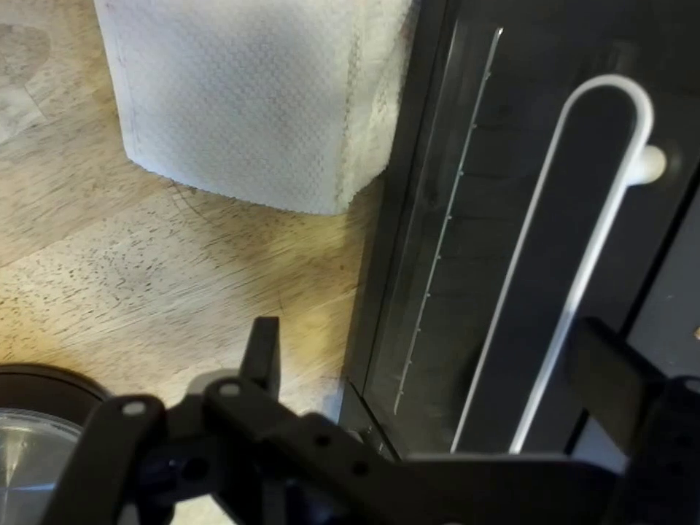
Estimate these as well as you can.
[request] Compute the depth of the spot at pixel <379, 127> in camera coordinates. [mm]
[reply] 328 mm
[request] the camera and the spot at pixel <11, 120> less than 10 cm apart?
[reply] no
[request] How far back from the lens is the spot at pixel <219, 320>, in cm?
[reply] 38.2 cm
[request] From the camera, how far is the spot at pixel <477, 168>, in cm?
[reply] 26.5 cm
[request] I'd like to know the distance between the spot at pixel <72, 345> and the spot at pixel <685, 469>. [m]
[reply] 0.371 m
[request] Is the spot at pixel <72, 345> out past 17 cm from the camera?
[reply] yes
